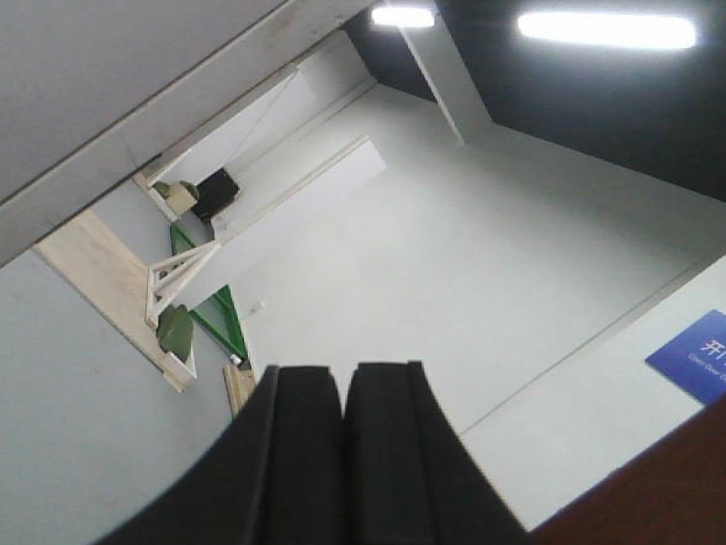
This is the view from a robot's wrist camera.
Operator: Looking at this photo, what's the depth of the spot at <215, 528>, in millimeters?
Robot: approx. 73 millimeters
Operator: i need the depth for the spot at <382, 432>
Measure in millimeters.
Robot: approx. 95 millimeters
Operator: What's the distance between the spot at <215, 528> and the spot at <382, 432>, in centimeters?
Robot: approx. 3.1 centimeters
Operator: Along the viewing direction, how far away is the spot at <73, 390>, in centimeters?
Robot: approx. 238.8 centimeters
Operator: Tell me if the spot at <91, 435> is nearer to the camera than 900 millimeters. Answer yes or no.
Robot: no
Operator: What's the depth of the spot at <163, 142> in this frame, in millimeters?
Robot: approx. 413 millimeters
